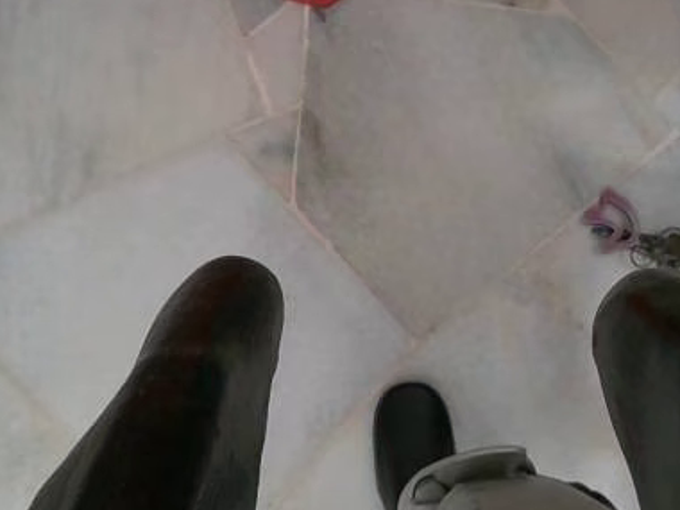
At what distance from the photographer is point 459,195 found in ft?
2.174

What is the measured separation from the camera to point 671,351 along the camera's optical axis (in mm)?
80

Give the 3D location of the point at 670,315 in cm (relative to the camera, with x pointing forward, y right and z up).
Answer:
(8.6, 4.0, -0.7)

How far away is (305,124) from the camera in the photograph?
0.679 meters

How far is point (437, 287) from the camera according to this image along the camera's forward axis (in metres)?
0.655

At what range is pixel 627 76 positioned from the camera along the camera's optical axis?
26.24 inches

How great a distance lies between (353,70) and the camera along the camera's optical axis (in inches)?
26.84

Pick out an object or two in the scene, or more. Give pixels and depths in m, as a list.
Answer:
- floor (25, 124): 0.698 m

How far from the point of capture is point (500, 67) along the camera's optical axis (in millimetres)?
674

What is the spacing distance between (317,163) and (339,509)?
312 mm

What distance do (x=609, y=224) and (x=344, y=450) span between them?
1.034 ft

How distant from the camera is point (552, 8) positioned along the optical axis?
0.677m

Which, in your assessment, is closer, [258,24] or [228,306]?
[228,306]

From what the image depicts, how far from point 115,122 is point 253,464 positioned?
2.128 ft

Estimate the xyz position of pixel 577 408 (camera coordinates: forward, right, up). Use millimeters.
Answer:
(636, 212, -138)

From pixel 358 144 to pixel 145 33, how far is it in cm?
22.6

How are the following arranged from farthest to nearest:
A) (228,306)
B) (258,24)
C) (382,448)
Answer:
1. (258,24)
2. (382,448)
3. (228,306)

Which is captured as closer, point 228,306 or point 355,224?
point 228,306
